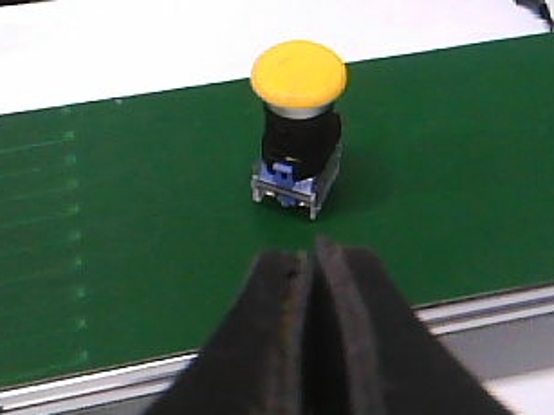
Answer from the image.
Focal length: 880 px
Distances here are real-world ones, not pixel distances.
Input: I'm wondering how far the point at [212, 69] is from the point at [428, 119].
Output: 18.1 centimetres
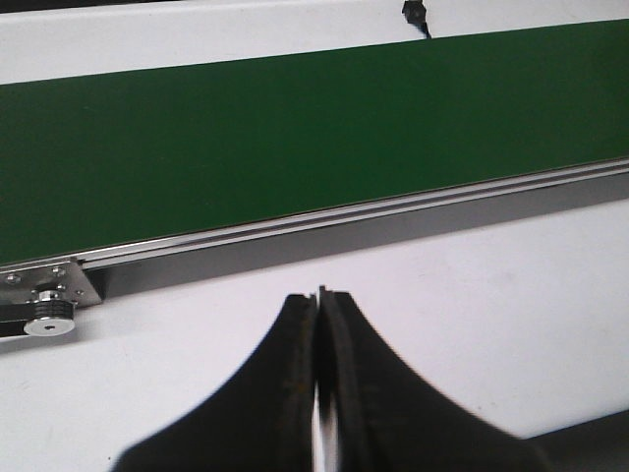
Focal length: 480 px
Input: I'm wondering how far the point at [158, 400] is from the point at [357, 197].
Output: 18.7 centimetres
